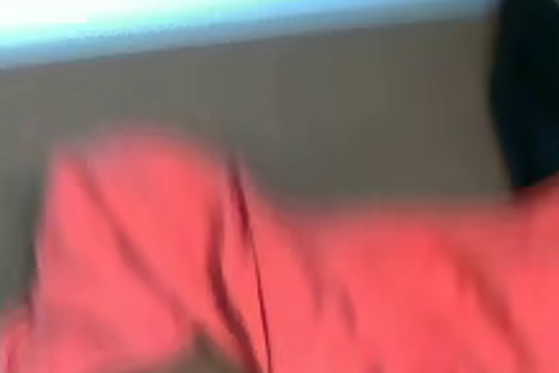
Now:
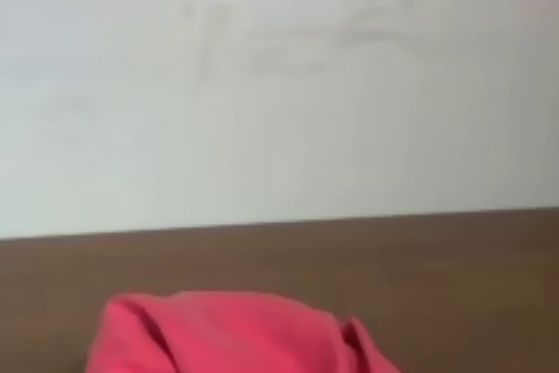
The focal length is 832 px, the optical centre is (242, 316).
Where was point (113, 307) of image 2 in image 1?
[59, 167]
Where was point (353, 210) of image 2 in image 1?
[248, 13]
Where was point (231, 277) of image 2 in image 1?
[144, 92]
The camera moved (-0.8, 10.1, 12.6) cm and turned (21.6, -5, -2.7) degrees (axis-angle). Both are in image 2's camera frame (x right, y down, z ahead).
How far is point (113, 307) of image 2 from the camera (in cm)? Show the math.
Same point in image 1: (59, 167)
Lens distortion: small
Without the rotation = (59, 167) rotated by (-21.6, 5, 2.7) degrees = (134, 478)
Parallax in y = 478 - 307 = 171 px
Pixels from centre = 478 - 316 = 162 px
Depth = (focal length × move down - pixels from centre × move ahead) / parallax = (832 × 10.1 - 162 × 12.6) / 171 = (8403.2 - 2041.2) / 171 = 6362 / 171 = 37.2 cm
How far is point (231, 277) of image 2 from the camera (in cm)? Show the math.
Same point in image 1: (144, 92)
Lens distortion: small
Without the rotation = (144, 92) rotated by (-21.6, 5, 2.7) degrees = (223, 409)
Parallax in y = 409 - 277 = 132 px
Pixels from centre = 409 - 316 = 93 px
Depth = (focal length × move down - pixels from centre × move ahead) / parallax = (832 × 10.1 - 93 × 12.6) / 132 = (8403.2 - 1171.8) / 132 = 7231.4 / 132 = 54.8 cm
